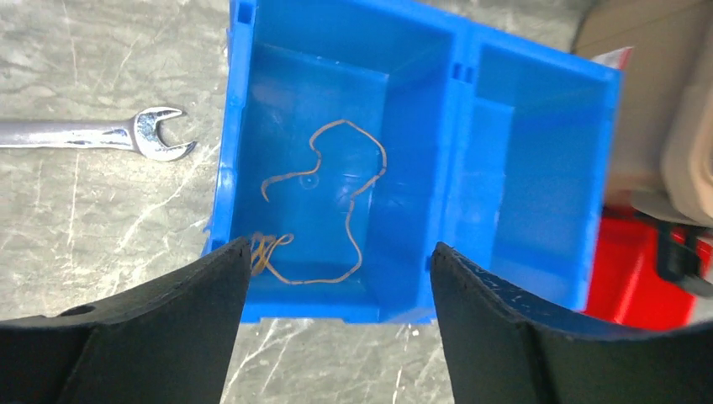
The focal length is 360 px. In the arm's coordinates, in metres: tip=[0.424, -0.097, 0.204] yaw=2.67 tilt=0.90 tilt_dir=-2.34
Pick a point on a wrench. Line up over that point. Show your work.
Wrench: pixel (85, 135)
Going straight down, the gripper lands at: (276, 215)
Offset right in the picture ~ -0.144 m
Offset up in the picture ~ 0.062 m
Picture right, in the arm's axes = (cos(yaw), sin(yaw)) = (cos(2.67), sin(2.67)) = (-0.891, 0.454)
Picture up, in the arm's axes = (-sin(yaw), cos(yaw)) = (-0.454, -0.891)
Move = offset right * picture right + offset up * picture up = -0.144 * (-0.891, 0.454) + 0.062 * (-0.454, -0.891) = (0.100, -0.121) m
Goal = tip + move = (0.424, -0.097) + (0.100, -0.121) = (0.524, -0.218) m
Distance to move = sqrt(0.100**2 + (-0.121)**2) = 0.157 m
Lined up to begin with (within 0.02 m)? 0.157 >= 0.02, so no
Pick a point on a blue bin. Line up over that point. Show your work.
Blue bin: pixel (455, 168)
Going straight down, the gripper lands at: (276, 215)
Offset right in the picture ~ 0.107 m
Offset up in the picture ~ 0.039 m
Picture right, in the arm's axes = (cos(yaw), sin(yaw)) = (cos(2.67), sin(2.67)) = (-0.891, 0.454)
Picture up, in the arm's axes = (-sin(yaw), cos(yaw)) = (-0.454, -0.891)
Move = offset right * picture right + offset up * picture up = 0.107 * (-0.891, 0.454) + 0.039 * (-0.454, -0.891) = (-0.113, 0.014) m
Goal = tip + move = (0.424, -0.097) + (-0.113, 0.014) = (0.311, -0.083) m
Distance to move = sqrt((-0.113)**2 + 0.014**2) = 0.114 m
Lined up to begin with (within 0.02 m)? 0.114 >= 0.02, so no
